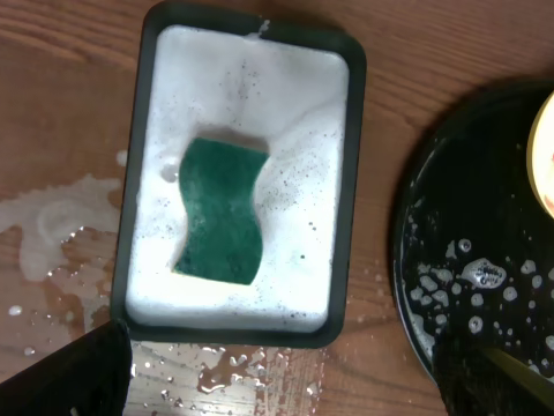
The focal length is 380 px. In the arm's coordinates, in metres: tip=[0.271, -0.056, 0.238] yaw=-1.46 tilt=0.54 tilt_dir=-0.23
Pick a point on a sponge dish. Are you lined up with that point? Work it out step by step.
Sponge dish: at (242, 184)
Where the gripper would land: (229, 263)
Error right in the image ~ 0.010 m
Error up in the image ~ 0.065 m
Image right, in the arm's axes = (cos(yaw), sin(yaw)) = (cos(-1.46), sin(-1.46)) = (0.111, -0.994)
Image up, in the arm's axes = (-sin(yaw), cos(yaw)) = (0.994, 0.111)
Move = error right * image right + error up * image up = 0.010 * (0.111, -0.994) + 0.065 * (0.994, 0.111) = (0.066, -0.003) m
Target = tip + move = (0.271, -0.056) + (0.066, -0.003) = (0.337, -0.059) m
Length of the move = sqrt(0.066**2 + (-0.003)**2) = 0.066 m
Lined up (within 0.02 m)? 0.066 >= 0.02, so no
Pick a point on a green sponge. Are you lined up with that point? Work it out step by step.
Green sponge: at (218, 210)
Where the gripper would land: (229, 263)
Error right in the image ~ -0.009 m
Error up in the image ~ 0.042 m
Image right, in the arm's axes = (cos(yaw), sin(yaw)) = (cos(-1.46), sin(-1.46)) = (0.111, -0.994)
Image up, in the arm's axes = (-sin(yaw), cos(yaw)) = (0.994, 0.111)
Move = error right * image right + error up * image up = -0.009 * (0.111, -0.994) + 0.042 * (0.994, 0.111) = (0.041, 0.014) m
Target = tip + move = (0.271, -0.056) + (0.041, 0.014) = (0.312, -0.042) m
Length of the move = sqrt(0.041**2 + 0.014**2) = 0.043 m
Lined up (within 0.02 m)? 0.043 >= 0.02, so no
